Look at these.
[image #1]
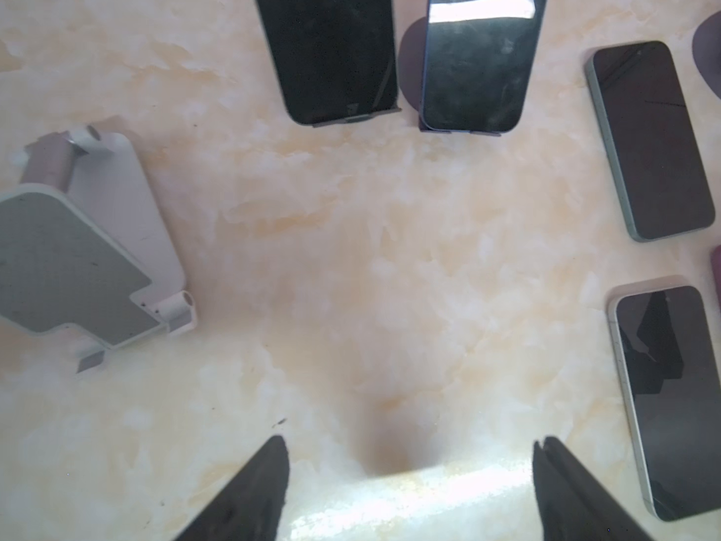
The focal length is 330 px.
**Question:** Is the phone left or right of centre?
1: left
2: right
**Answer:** 2: right

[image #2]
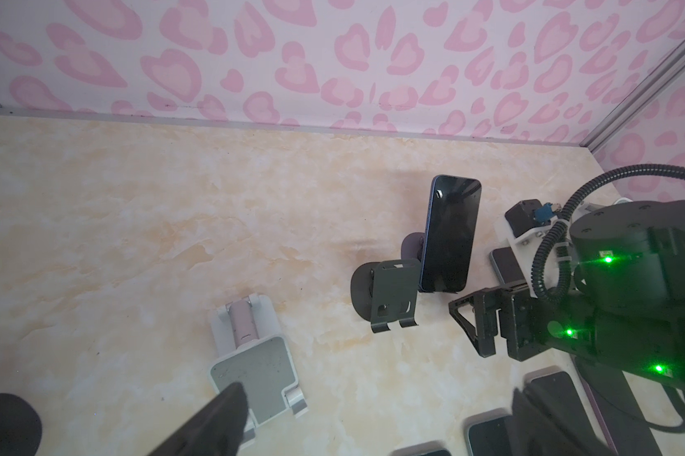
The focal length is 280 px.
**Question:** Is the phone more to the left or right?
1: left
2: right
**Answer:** 2: right

